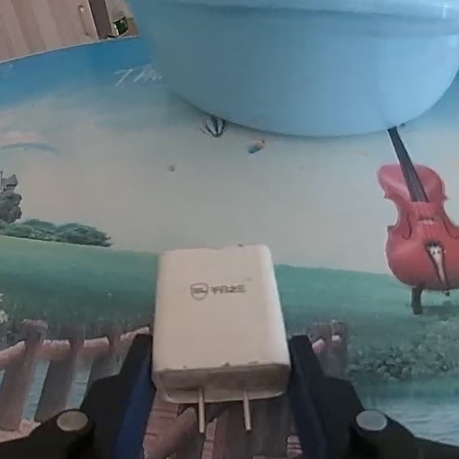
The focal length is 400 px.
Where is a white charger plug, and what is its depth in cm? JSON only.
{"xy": [221, 340], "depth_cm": 10.8}
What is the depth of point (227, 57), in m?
0.150
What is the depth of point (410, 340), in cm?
12.7
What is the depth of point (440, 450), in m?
0.070
